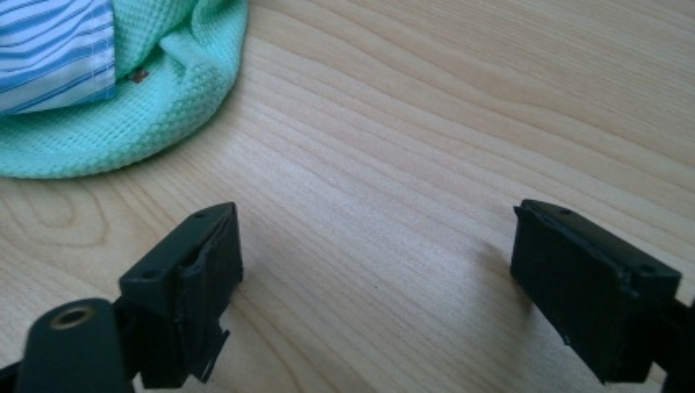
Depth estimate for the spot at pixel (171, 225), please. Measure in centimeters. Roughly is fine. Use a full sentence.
Relative to the camera, the spot at pixel (171, 225) sits at a depth of 11 cm.
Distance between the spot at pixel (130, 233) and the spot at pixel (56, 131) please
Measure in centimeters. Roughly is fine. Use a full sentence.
The vector from the spot at pixel (130, 233) to the spot at pixel (56, 131) has a length of 5 cm.
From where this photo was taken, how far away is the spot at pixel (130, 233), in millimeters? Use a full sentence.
The spot at pixel (130, 233) appears at a camera distance of 108 mm.
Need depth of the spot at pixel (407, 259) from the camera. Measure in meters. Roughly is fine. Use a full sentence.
The distance from the camera to the spot at pixel (407, 259) is 0.10 m.
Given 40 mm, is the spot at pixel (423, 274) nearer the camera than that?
no
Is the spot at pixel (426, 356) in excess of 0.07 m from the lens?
yes
